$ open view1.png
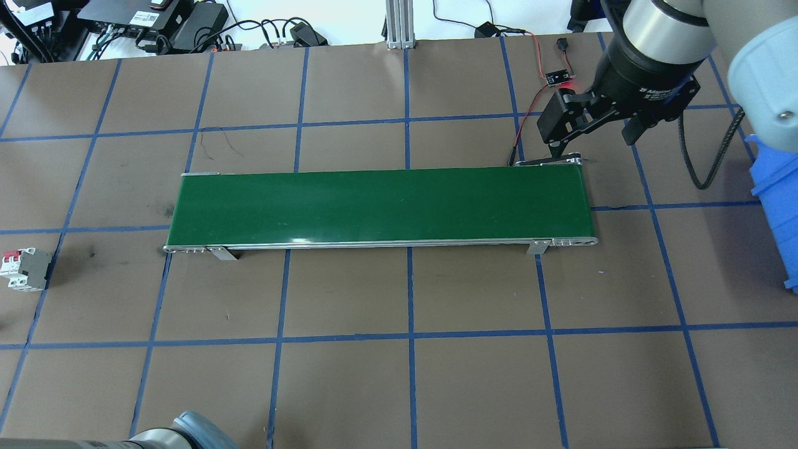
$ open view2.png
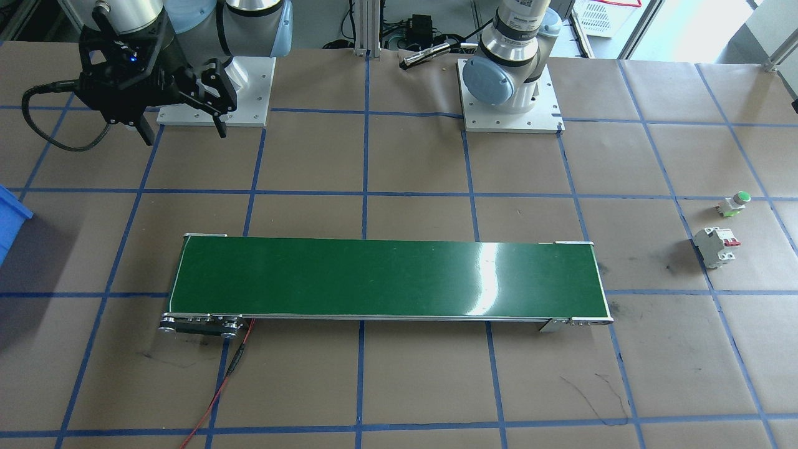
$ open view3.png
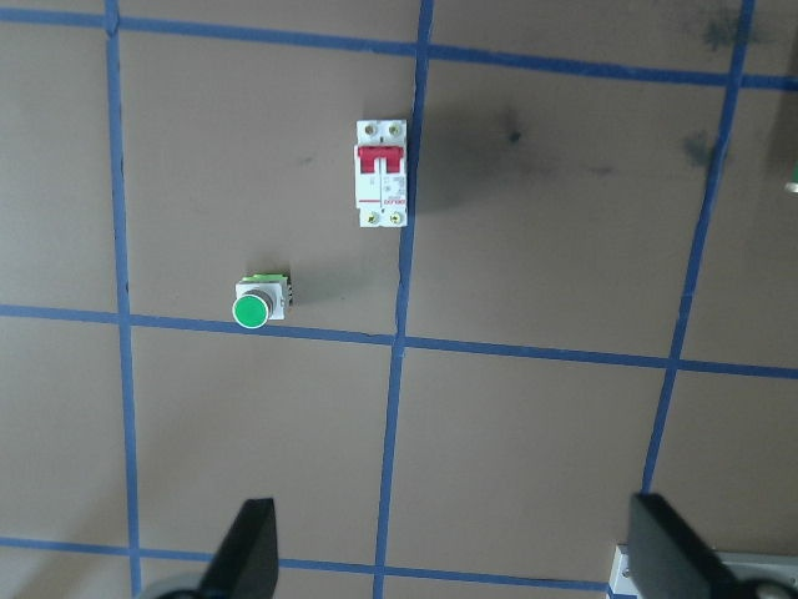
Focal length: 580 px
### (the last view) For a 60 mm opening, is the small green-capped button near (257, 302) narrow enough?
yep

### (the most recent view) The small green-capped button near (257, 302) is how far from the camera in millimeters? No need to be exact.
427 mm

